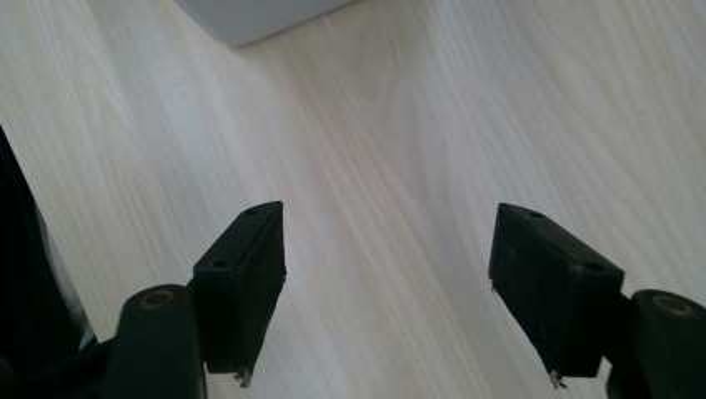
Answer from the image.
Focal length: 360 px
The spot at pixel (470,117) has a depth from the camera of 9 inches.
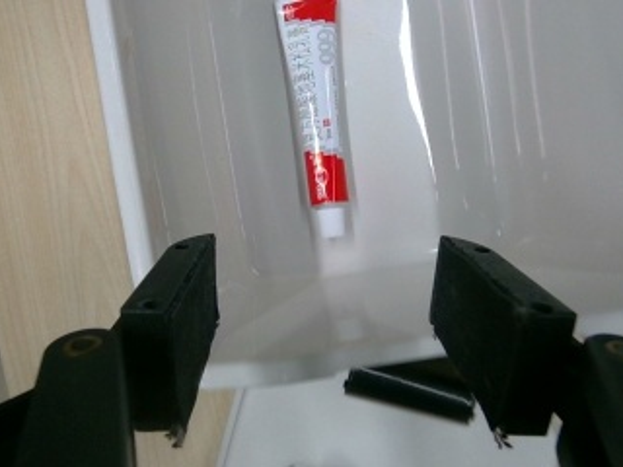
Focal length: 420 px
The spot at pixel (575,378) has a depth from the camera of 3 inches.
